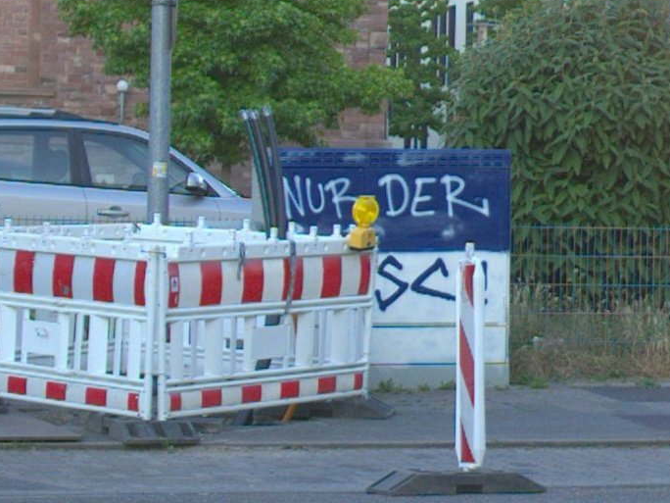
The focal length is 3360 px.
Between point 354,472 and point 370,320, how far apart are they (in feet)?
8.55

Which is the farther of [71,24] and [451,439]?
[71,24]

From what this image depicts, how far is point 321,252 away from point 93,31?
131 feet

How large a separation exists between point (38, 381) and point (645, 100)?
6.72 meters

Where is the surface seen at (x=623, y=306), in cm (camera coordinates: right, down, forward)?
(213, 40, 2472)

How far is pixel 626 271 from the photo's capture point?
83.8 ft

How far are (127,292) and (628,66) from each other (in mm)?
7030

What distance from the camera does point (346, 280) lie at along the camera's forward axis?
20.2 m

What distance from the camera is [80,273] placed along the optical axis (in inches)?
776

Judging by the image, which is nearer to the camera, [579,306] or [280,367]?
[280,367]

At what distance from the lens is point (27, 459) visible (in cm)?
1821

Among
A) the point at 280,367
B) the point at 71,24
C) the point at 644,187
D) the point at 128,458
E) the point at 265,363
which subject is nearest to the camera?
the point at 128,458

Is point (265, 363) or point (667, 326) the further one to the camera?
point (667, 326)

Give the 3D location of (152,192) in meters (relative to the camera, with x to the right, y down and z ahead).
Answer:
(-1.41, -0.45, 26.02)

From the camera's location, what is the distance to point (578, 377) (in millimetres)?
23166

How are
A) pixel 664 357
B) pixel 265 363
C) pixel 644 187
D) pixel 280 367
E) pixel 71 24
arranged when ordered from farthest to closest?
pixel 71 24 → pixel 644 187 → pixel 664 357 → pixel 265 363 → pixel 280 367

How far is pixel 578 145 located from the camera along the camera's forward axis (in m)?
25.3

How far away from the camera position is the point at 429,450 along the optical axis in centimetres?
1915

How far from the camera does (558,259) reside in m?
25.3

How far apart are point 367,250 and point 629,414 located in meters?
2.04

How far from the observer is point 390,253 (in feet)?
67.4

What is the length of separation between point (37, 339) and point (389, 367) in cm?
218

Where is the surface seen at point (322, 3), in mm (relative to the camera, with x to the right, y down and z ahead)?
(-190, -3737, 50891)
